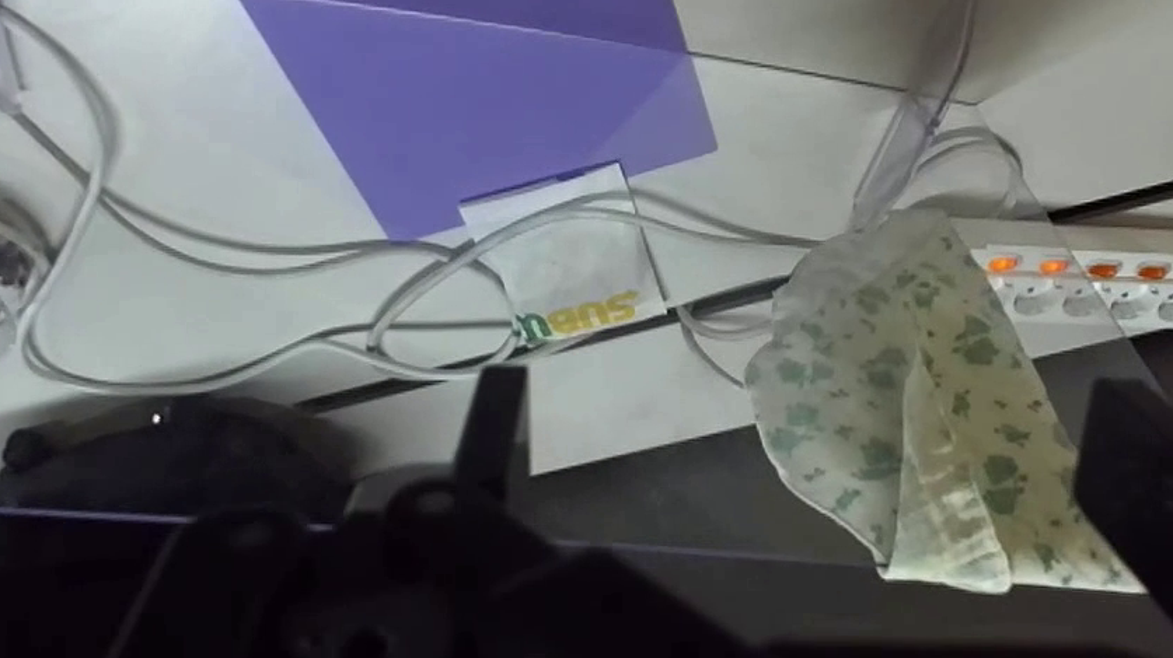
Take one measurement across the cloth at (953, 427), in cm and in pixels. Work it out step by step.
Physical size ≈ 11.7 cm
Endpoints: (807, 503), (1043, 382)
Apparent size = √((1043 - 807)² + (503 - 382)²) = 265 px
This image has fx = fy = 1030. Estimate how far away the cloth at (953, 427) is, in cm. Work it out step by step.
Depth = focal length × physical size / apparent size = 1030 × 11.7 / 265 = 45.5 cm
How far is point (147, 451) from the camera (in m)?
0.874
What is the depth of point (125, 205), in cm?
74.6
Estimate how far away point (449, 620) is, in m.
0.107
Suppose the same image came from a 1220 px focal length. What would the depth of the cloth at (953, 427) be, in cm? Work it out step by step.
Depth = focal length × physical size / apparent size = 1220 × 11.7 / 265 = 53.9 cm
